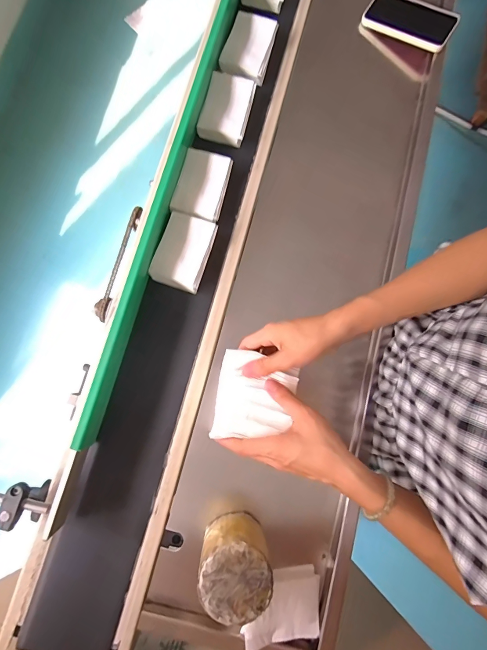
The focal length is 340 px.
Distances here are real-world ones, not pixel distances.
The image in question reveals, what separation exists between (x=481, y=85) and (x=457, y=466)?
1.751 metres

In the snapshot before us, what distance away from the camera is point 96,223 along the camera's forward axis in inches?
64.91

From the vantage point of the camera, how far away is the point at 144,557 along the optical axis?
45.2 centimetres

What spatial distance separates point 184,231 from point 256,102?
267mm

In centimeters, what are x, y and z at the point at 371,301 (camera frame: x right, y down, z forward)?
(14.6, -2.6, 38.4)

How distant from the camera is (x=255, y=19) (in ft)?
1.877

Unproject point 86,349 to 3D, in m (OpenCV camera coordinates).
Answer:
(-0.809, 0.126, 1.747)

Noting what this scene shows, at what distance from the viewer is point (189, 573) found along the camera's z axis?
0.488m

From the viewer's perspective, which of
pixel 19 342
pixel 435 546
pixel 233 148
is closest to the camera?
pixel 435 546

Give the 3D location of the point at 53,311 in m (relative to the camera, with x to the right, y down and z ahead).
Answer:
(-0.957, -0.067, 1.712)

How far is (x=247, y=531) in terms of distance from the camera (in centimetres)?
41.7

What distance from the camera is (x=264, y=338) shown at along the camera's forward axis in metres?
0.434

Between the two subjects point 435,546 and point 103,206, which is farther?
point 103,206

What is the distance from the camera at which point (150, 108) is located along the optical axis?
5.184 ft

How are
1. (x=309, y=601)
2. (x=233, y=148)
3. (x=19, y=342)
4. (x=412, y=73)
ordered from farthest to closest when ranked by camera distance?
1. (x=19, y=342)
2. (x=412, y=73)
3. (x=233, y=148)
4. (x=309, y=601)

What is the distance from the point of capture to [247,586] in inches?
14.40

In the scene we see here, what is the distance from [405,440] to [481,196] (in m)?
1.862

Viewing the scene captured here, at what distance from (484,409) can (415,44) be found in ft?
2.201

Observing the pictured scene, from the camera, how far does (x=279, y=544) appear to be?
0.579 meters

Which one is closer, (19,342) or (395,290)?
(395,290)

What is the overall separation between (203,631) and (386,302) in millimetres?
465

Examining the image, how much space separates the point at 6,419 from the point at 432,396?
5.525ft

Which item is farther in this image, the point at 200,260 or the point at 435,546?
the point at 200,260
